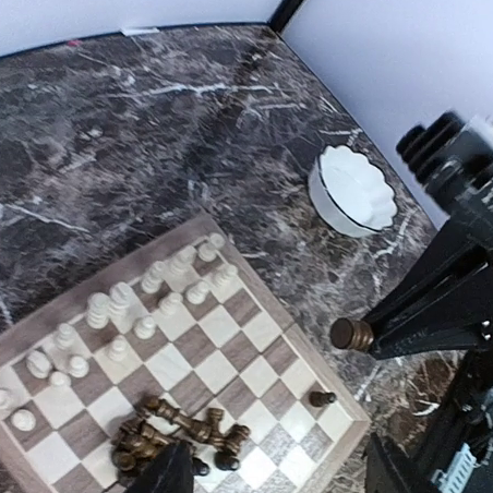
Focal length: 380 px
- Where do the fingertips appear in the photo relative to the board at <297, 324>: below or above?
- Below
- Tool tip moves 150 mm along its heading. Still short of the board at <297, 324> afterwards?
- Yes
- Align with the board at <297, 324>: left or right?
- Right
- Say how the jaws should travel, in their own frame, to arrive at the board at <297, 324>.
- 23 mm right, 125 mm down, 254 mm forward
